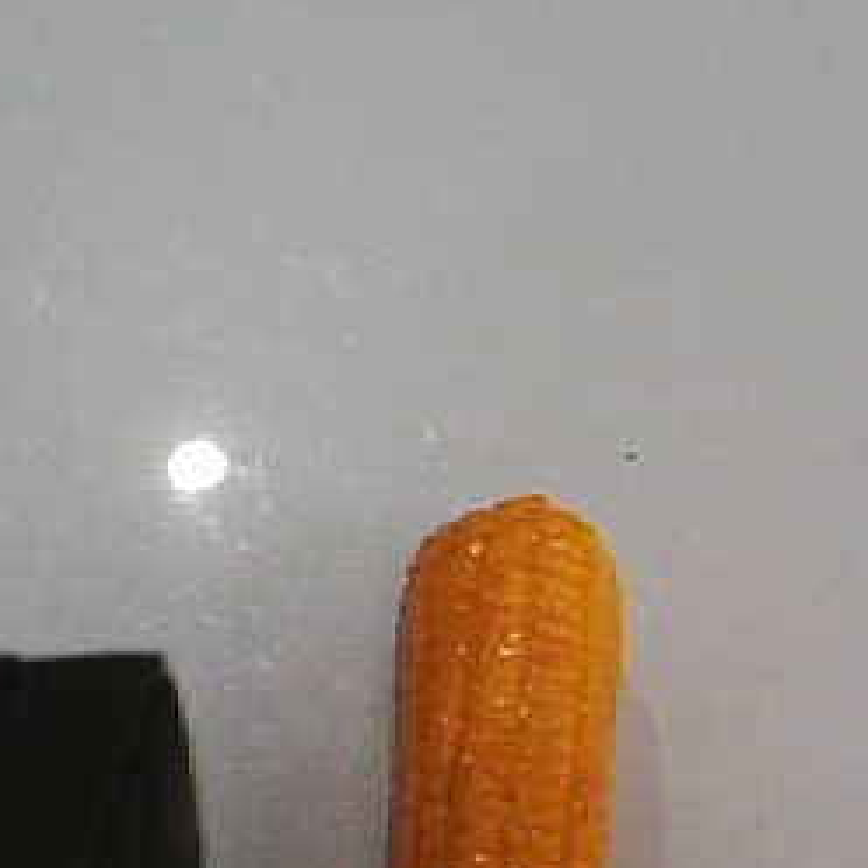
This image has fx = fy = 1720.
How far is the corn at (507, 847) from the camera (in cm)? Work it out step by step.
Actual size: about 3.8 cm
Edge pixels: (389, 840), (602, 853)
Size in the image = sqrt((602 - 389)^2 + (853 - 840)^2) = 213 px
Depth = focal length * actual size / size in the image = 1720 * 3.8 / 213 = 30.7 cm
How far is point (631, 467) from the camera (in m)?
0.392
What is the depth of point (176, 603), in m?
0.371
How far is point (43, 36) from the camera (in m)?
0.468
